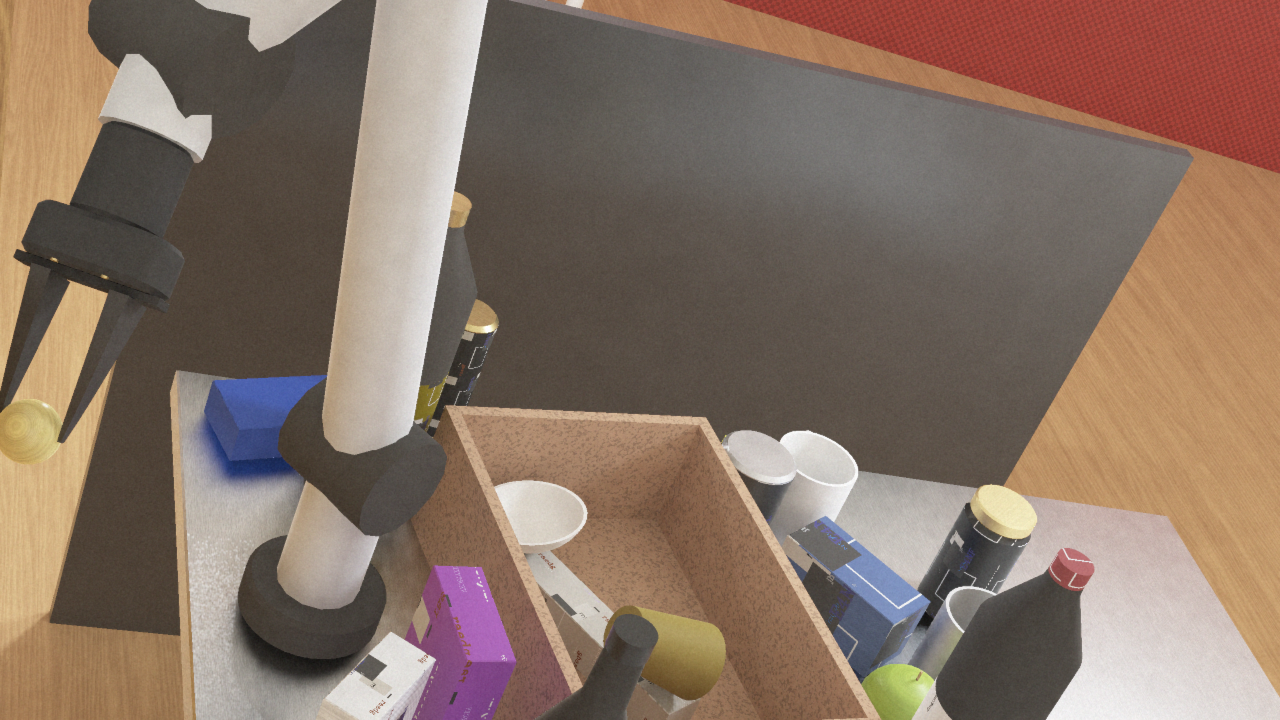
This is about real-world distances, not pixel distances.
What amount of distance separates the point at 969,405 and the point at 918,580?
544 millimetres

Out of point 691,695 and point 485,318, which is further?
point 485,318

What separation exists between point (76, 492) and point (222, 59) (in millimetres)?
1462

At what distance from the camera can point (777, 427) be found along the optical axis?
239.4cm

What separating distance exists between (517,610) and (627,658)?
31.1 cm

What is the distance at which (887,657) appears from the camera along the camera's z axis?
1804 mm

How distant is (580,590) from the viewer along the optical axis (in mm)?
1680

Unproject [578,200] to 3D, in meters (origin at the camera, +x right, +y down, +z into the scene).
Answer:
(-0.066, -0.172, 2.130)

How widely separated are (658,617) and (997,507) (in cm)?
42.5

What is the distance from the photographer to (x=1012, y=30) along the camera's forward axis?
4.733 m

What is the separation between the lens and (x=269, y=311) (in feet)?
7.000

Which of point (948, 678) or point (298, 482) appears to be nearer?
point (948, 678)

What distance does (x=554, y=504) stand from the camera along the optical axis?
1.730 meters

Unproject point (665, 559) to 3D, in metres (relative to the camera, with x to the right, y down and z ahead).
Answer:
(0.023, 0.184, 1.818)

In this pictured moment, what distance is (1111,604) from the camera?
6.632 ft

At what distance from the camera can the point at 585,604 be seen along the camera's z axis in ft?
5.470

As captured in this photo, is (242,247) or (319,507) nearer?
(319,507)
